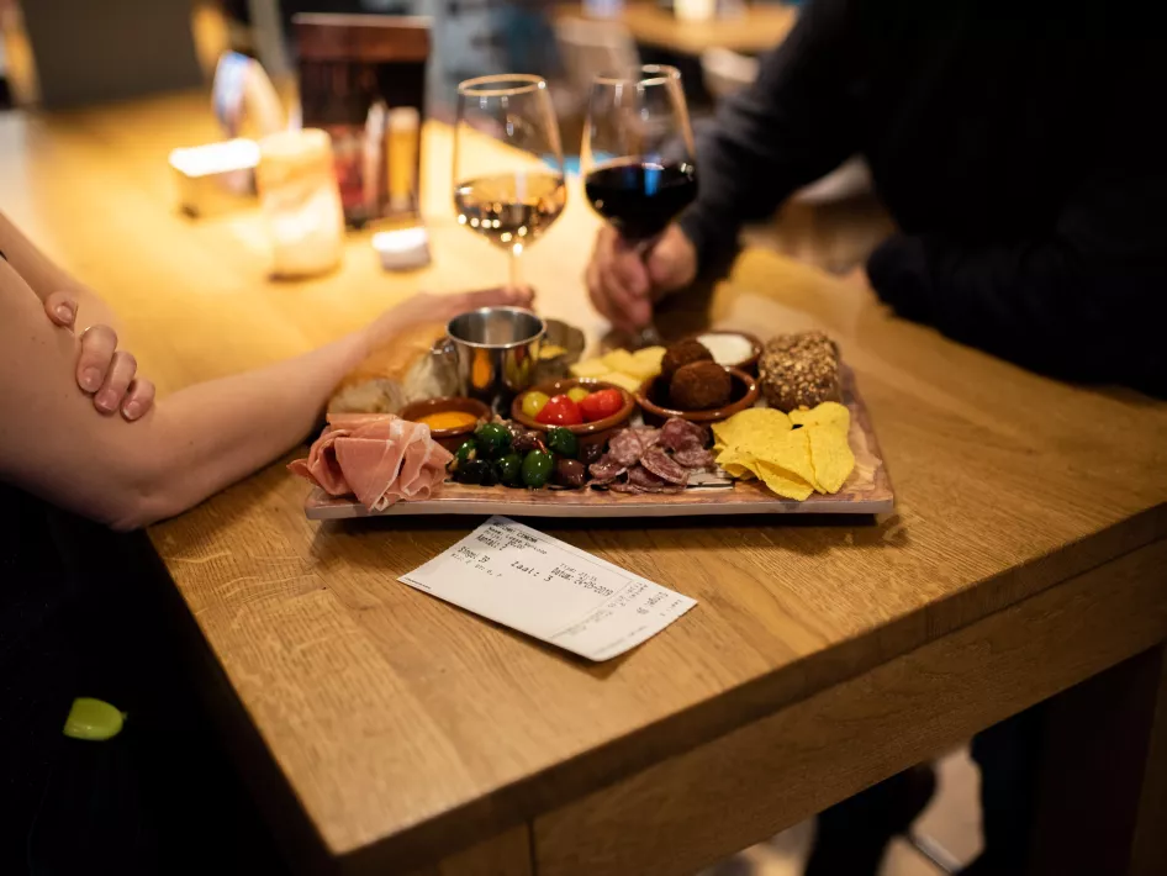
The z-distance from the camera to the white receipt at (x=549, y=591) is 893 mm.
Seen from the camera, pixel (x=537, y=448) lies at a depth of 954 mm.
The menu holder at (x=367, y=105) is farther from the camera than pixel (x=1072, y=661) by 438 mm.
The segment joining the white receipt at (x=549, y=591) and pixel (x=647, y=675) has a length of 82 mm.
Seen from the camera, of pixel (x=647, y=675) and pixel (x=983, y=45) the further one is pixel (x=983, y=45).
The cured ham slice at (x=375, y=460) has a depth from the camera of 935 mm.
The Euclidean distance from pixel (x=1072, y=661) to pixel (x=983, y=45) measures 467 mm.
